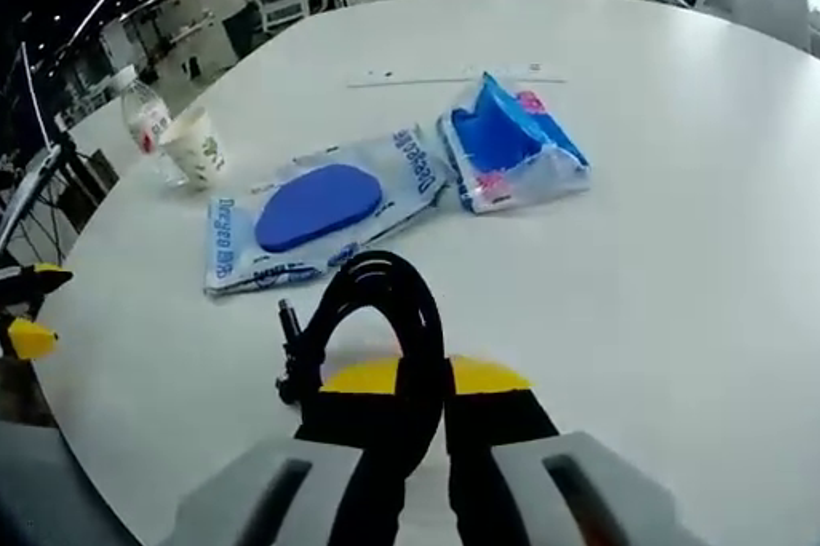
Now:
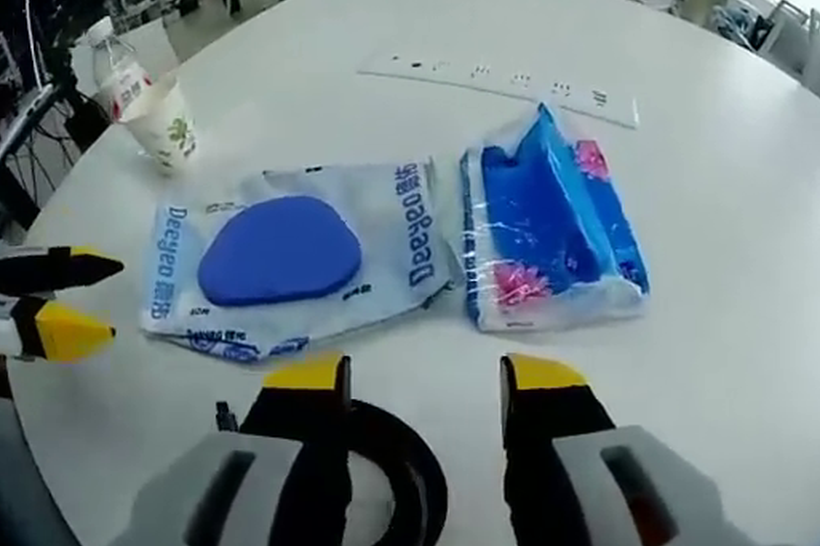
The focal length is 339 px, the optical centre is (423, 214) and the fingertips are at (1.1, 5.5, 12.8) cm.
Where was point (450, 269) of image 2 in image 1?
[445, 173]
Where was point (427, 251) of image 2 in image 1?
[427, 170]
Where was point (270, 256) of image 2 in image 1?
[314, 205]
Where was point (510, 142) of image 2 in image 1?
[469, 103]
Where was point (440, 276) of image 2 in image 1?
[439, 179]
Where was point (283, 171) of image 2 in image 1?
[308, 156]
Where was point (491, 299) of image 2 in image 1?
[477, 191]
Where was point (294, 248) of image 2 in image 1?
[332, 195]
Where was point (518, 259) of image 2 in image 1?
[490, 168]
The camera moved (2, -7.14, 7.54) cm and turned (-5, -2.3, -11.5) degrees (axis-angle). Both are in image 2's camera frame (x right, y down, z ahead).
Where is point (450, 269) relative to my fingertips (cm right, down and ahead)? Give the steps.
Same point in image 1: (445, 173)
Lens distortion: small
Corrected for the turn = (445, 173) rotated by (5, 2.3, 11.5) degrees = (470, 149)
Disparity in y = 149 - 269 = -120 px
Pixels from centre = 149 - 214 = -65 px
Depth = (focal length * move down - pixels from centre * move ahead) / disparity = (339 * (-7.14) - (-65) * 7.54) / (-120) = (-2420.46 - (-490.1)) / (-120) = -1930.36 / (-120) = 16.1 cm
Right of the camera = (x - centre x) * depth / focal length = (450 - 423) * 16.1 / 339 = 1.3 cm
Down from the camera = (y - centre y) * depth / focal length = (269 - 214) * 16.1 / 339 = 2.6 cm
Offset = (right, down, depth) - fingertips = (1.3, 2.6, 16.1) - (1.1, 5.5, 12.8) = (0.2, -2.9, 3.3) cm
Between the fingers? no
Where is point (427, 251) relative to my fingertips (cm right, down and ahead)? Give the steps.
Same point in image 1: (427, 170)
Lens distortion: small
Corrected for the turn = (427, 170) rotated by (5, 2.3, 11.5) degrees = (453, 143)
Disparity in y = 143 - 251 = -108 px
Pixels from centre = 143 - 214 = -71 px
Depth = (focal length * move down - pixels from centre * move ahead) / disparity = (339 * (-7.14) - (-71) * 7.54) / (-108) = (-2420.46 - (-535.34)) / (-108) = -1885.12 / (-108) = 17.5 cm
Right of the camera = (x - centre x) * depth / focal length = (427 - 423) * 17.5 / 339 = 0.2 cm
Down from the camera = (y - centre y) * depth / focal length = (251 - 214) * 17.5 / 339 = 1.9 cm
Offset = (right, down, depth) - fingertips = (0.2, 1.9, 17.5) - (1.1, 5.5, 12.8) = (-0.9, -3.6, 4.7) cm
Between the fingers? no
